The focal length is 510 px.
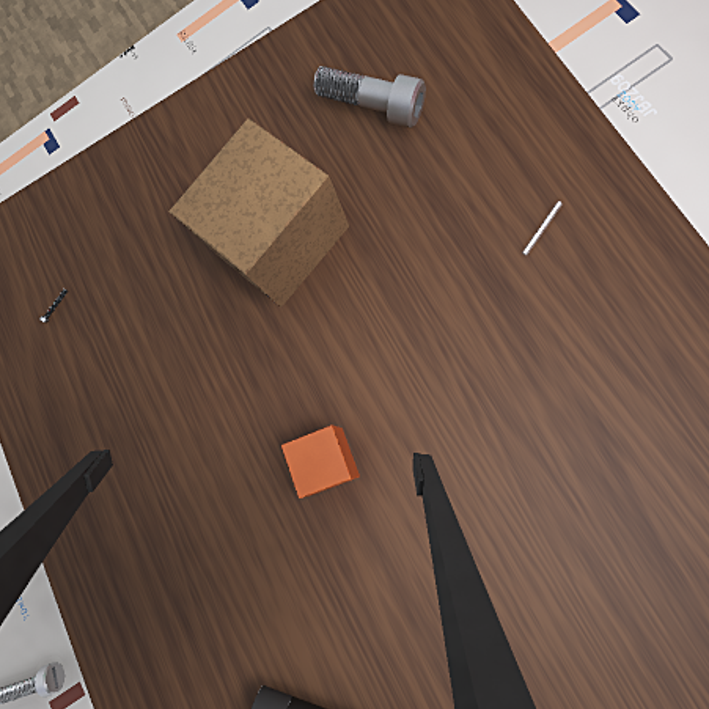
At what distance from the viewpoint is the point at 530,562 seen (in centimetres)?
24.5

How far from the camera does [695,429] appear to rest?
0.803 ft

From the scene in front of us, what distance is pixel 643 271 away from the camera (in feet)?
0.864

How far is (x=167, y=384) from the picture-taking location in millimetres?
295

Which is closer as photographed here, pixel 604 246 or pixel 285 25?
pixel 604 246

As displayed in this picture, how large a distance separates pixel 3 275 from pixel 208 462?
188mm

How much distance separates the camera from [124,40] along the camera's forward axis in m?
1.546

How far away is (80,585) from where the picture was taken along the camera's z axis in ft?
0.918

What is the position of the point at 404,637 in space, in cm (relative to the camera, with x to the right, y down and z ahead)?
(2.5, 13.9, 24.7)

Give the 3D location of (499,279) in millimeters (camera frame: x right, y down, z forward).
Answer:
(77, -40, 275)

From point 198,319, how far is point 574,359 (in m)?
0.207

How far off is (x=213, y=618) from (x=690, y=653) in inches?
8.98

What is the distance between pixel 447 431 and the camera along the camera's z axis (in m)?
0.264

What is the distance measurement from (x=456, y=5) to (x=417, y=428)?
0.826ft

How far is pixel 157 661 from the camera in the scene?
10.42 inches
